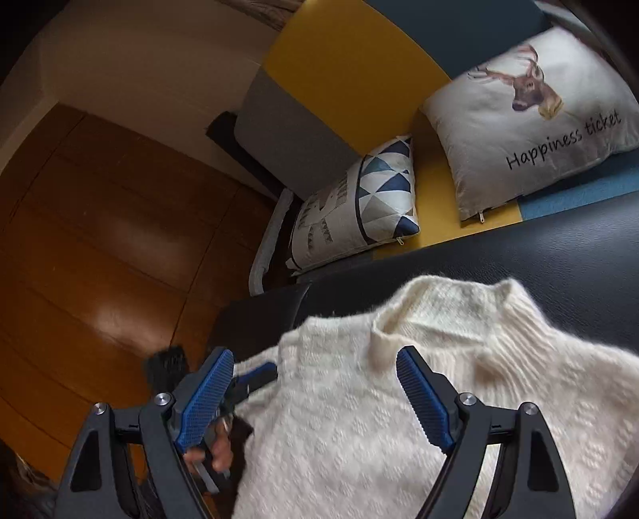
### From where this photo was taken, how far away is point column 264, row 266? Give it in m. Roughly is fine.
Maybe 0.87 metres.

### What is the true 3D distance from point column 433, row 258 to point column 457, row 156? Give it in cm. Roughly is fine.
About 29 centimetres.

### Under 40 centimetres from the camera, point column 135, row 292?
no

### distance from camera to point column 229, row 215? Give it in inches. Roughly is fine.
Point column 229, row 215 sits about 54 inches away.

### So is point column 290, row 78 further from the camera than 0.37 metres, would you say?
yes

